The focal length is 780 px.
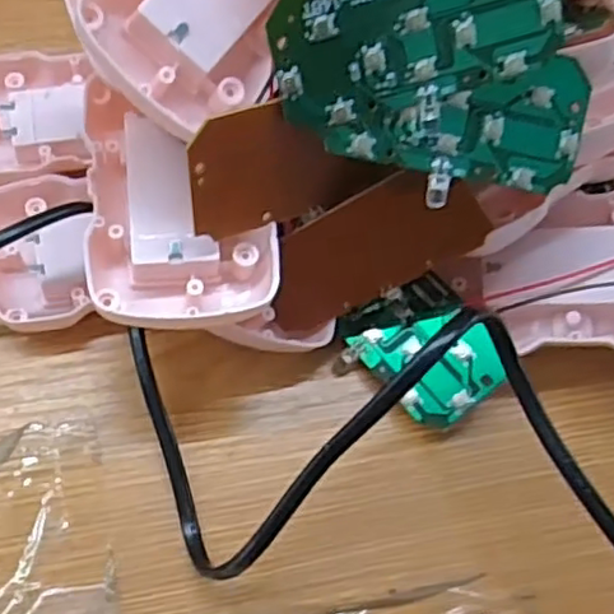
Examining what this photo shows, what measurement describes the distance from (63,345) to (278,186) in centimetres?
9.6

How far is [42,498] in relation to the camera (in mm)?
236

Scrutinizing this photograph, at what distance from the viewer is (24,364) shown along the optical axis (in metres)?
0.25

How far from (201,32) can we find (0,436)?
140mm

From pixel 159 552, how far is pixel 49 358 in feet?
0.24

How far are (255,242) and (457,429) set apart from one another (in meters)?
0.10

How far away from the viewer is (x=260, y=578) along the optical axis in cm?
23.8

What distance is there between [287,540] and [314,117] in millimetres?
128

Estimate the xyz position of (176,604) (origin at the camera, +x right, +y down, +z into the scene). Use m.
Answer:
(-0.039, 0.087, 0.230)

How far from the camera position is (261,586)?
0.776 feet

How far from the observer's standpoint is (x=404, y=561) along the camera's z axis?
0.25 metres

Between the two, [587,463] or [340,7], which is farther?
[587,463]

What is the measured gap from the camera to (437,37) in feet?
0.67

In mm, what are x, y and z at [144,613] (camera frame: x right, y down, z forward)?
(-48, 89, 227)

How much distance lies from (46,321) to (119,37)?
0.317 feet

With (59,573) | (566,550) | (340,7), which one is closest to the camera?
(340,7)

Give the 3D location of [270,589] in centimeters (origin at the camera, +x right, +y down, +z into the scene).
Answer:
(-1.2, 8.3, 23.7)

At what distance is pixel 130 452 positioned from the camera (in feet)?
0.81

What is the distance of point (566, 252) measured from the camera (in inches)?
10.47

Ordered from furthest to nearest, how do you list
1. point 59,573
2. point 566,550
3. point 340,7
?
1. point 566,550
2. point 59,573
3. point 340,7

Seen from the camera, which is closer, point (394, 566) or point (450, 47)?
point (450, 47)

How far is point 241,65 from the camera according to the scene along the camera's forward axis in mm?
211

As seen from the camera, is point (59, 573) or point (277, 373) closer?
point (59, 573)
